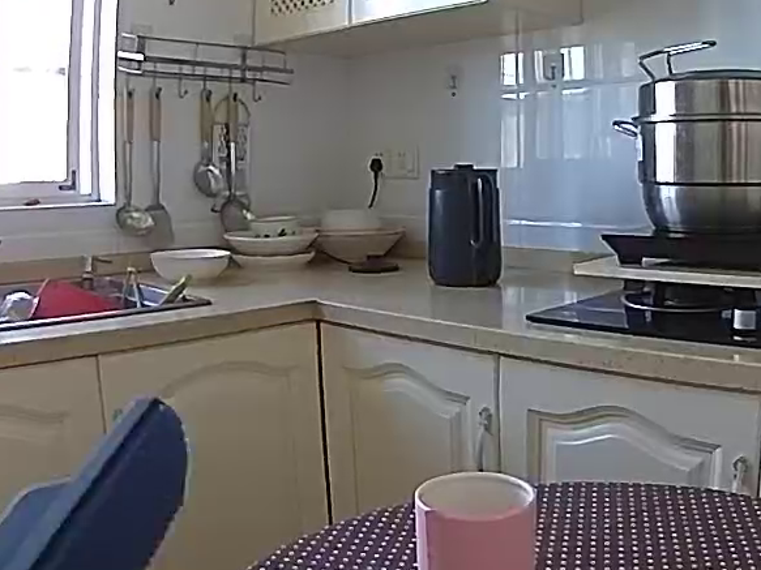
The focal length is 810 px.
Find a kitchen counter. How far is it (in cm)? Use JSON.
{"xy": [411, 312], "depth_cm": 131.1}
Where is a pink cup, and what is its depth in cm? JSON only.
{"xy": [477, 560], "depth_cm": 48.7}
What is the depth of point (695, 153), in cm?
119.7
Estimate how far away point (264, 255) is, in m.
1.832
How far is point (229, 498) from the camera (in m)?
1.259
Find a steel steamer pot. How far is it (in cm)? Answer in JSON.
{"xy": [725, 155], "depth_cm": 117.6}
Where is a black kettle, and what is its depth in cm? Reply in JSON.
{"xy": [464, 223], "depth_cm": 156.9}
